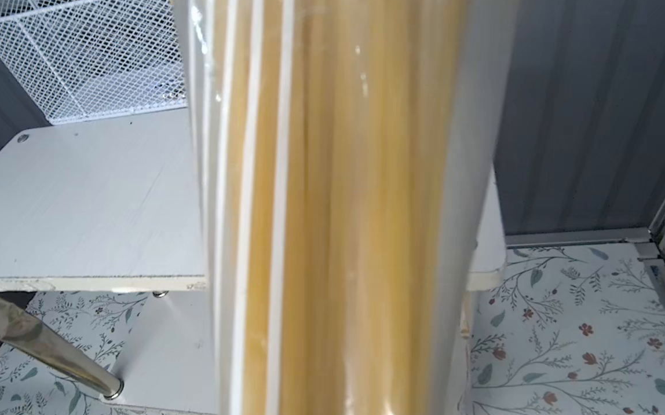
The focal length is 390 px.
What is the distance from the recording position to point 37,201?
35.2 cm

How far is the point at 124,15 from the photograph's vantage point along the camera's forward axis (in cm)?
36.1

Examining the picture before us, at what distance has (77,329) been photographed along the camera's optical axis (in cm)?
70.5

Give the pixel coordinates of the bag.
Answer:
(336, 214)

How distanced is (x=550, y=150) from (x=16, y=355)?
0.953 meters

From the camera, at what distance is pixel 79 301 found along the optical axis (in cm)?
75.1

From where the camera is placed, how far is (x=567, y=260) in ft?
1.905

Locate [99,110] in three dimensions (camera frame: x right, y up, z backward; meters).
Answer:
(-0.252, 0.096, -0.434)

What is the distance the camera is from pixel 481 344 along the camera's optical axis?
1.716 ft

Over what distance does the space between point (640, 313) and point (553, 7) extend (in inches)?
14.84

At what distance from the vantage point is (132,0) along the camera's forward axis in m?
0.350

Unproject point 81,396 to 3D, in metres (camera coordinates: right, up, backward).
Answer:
(-0.408, -0.290, -0.605)

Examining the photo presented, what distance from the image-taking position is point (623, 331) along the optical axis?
1.616 ft

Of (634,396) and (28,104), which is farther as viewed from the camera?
(28,104)

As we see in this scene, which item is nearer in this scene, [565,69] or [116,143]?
[116,143]

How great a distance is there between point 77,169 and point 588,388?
0.608 metres

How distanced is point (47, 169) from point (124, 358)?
0.300 meters
